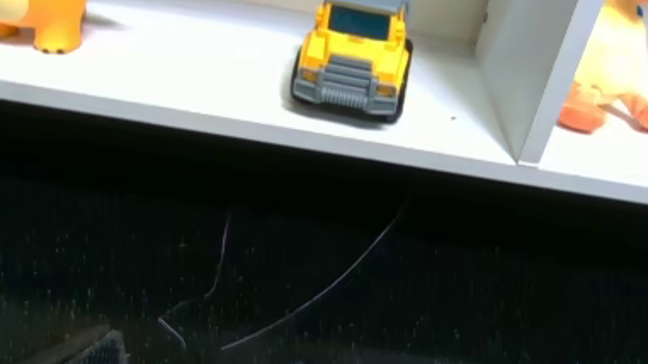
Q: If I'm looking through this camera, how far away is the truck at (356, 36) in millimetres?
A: 290
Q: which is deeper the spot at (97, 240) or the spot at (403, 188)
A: spot at (403, 188)
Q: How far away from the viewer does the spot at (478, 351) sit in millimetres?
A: 299
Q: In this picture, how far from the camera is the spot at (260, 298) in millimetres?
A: 313
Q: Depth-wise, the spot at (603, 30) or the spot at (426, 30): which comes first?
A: spot at (603, 30)
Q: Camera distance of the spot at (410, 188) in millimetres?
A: 433
